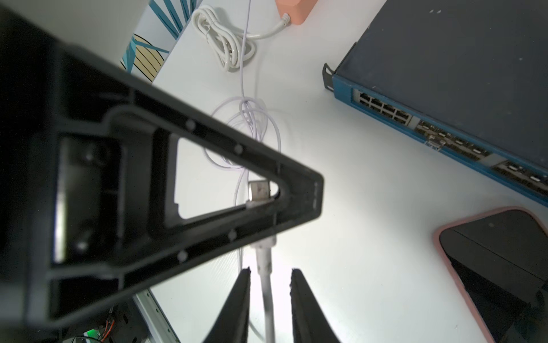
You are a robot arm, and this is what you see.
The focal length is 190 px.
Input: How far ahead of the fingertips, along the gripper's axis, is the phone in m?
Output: Close to 0.060 m.
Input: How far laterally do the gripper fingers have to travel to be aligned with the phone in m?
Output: Maybe 0.192 m right.
